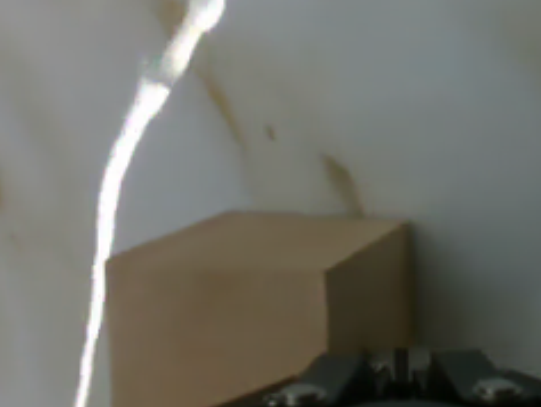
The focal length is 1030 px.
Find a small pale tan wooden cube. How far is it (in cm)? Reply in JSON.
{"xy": [254, 293], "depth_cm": 23.1}
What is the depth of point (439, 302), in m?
0.292
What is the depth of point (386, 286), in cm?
26.9
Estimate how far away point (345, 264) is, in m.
0.240
